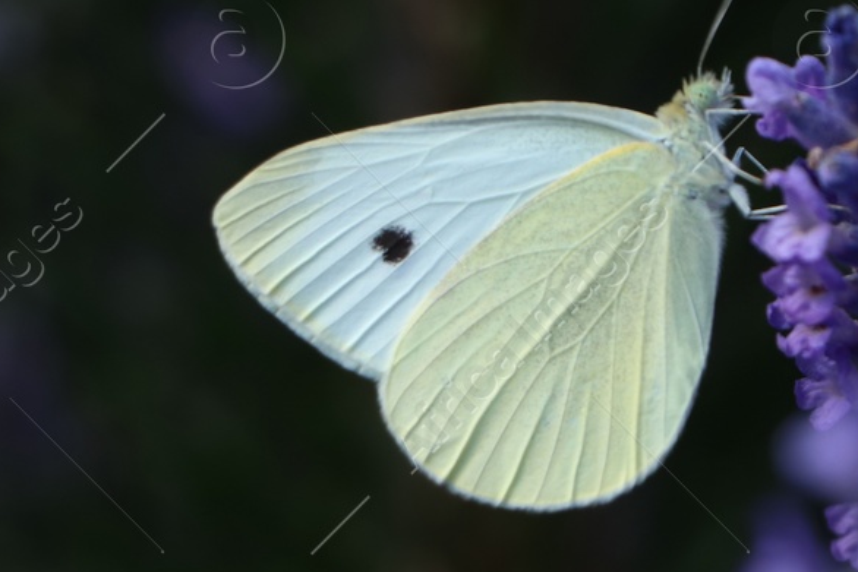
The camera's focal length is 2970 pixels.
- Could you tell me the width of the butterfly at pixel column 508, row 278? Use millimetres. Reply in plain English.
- 32 millimeters
